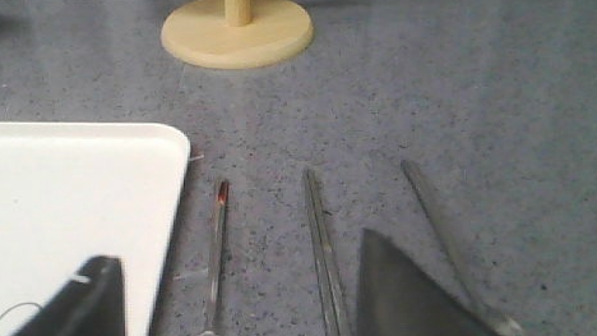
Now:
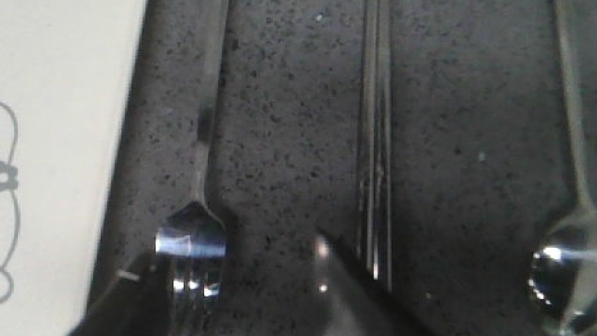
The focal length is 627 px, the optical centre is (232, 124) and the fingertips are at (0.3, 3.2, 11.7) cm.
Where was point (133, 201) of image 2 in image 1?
out of view
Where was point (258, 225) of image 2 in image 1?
out of view
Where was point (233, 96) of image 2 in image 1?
[231, 284]
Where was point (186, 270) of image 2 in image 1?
out of view
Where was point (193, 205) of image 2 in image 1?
out of view
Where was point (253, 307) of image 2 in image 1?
out of view
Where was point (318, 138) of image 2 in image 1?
[292, 301]
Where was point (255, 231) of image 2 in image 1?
out of view
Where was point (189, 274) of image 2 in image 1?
out of view
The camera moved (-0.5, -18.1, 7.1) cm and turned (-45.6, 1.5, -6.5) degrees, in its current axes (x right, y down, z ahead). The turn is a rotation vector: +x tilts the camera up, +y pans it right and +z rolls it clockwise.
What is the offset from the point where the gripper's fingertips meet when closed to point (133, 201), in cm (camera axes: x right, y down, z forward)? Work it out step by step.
Match in image 1: out of view, so can't triangulate
Depth ≈ 23.4 cm
Right of the camera = (x − centre x) × depth / focal length = (133 − 232) × 23.4 / 627 = -3.7 cm
Down from the camera = (y − centre y) × depth / focal length = (201 − 124) × 23.4 / 627 = 2.9 cm
From the fingertips = (right, down, depth) − fingertips = (-3.7, 2.9, 23.4) − (0.3, 3.2, 11.7) = (-4.0, -0.3, 11.7) cm
Between the fingers? no
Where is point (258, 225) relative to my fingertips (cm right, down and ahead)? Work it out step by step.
Match in image 1: out of view, so can't triangulate
Depth ≈ 23.4 cm
Right of the camera = (x − centre x) × depth / focal length = (258 − 232) × 23.4 / 627 = 1.0 cm
Down from the camera = (y − centre y) × depth / focal length = (225 − 124) × 23.4 / 627 = 3.8 cm
From the fingertips = (right, down, depth) − fingertips = (1.0, 3.8, 23.4) − (0.3, 3.2, 11.7) = (0.7, 0.6, 11.7) cm
Between the fingers? no
